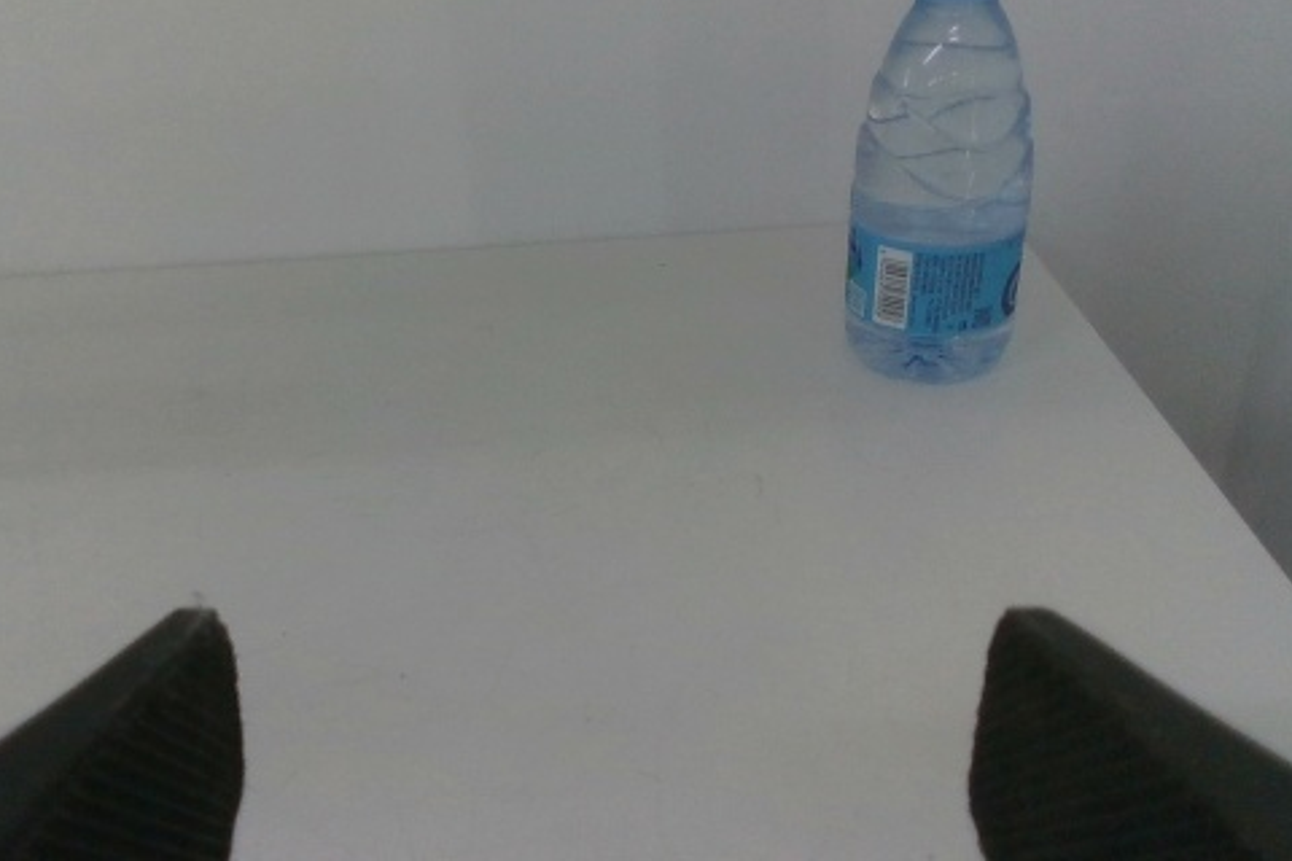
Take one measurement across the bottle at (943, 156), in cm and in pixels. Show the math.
Physical span: about 6.1 cm
Edges: (860, 150), (1032, 163)
Span in pixels = sqrt((1032 - 860)^2 + (163 - 150)^2) = 172 px
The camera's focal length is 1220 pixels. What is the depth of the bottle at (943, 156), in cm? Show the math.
Depth = focal length * physical span / span in pixels = 1220 * 6.1 / 172 = 43.3 cm
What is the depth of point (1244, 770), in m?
0.085
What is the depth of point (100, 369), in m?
0.540
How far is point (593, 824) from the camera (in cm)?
31.5
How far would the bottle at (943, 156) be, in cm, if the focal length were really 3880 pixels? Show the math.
Depth = focal length * physical span / span in pixels = 3880 * 6.1 / 172 = 137.6 cm
